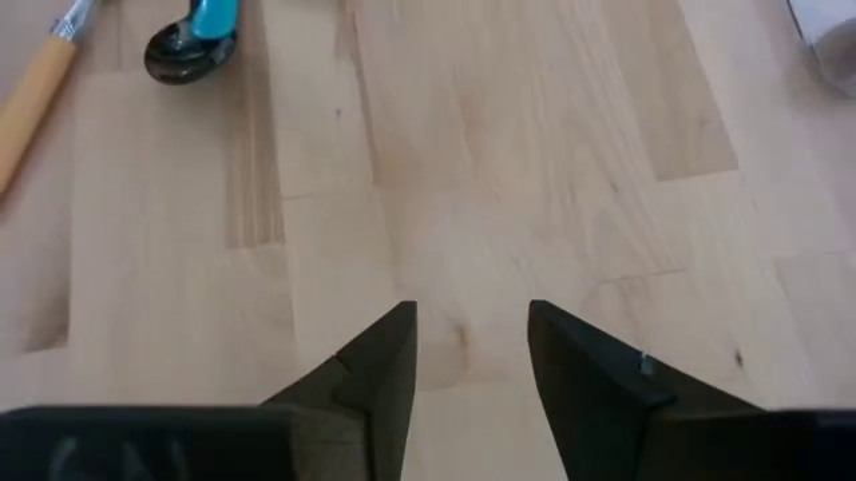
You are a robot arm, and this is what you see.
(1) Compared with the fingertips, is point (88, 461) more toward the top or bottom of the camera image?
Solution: bottom
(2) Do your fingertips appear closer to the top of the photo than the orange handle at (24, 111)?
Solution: no
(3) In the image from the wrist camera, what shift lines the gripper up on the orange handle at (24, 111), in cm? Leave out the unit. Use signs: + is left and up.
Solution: +19.7, +4.2
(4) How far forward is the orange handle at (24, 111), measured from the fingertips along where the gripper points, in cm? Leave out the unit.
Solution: 11.1
